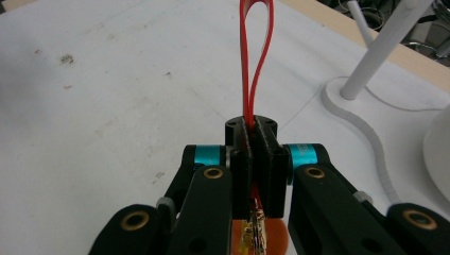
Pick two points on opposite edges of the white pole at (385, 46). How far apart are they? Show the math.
Real size ≈ 1.8 cm
Edge pixels: (376, 39), (391, 51)
Apparent size = √((391 - 376)² + (51 - 39)²) = 19 px
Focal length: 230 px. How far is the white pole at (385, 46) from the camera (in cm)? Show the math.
Distance from the camera = focal length · real size / apparent size = 230 · 1.8 / 19 = 21.8 cm
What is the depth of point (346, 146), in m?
0.268
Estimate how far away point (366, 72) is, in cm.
24.8
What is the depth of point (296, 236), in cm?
7.2
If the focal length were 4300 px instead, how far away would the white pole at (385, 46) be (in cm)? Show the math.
Distance from the camera = focal length · real size / apparent size = 4300 · 1.8 / 19 = 407.4 cm
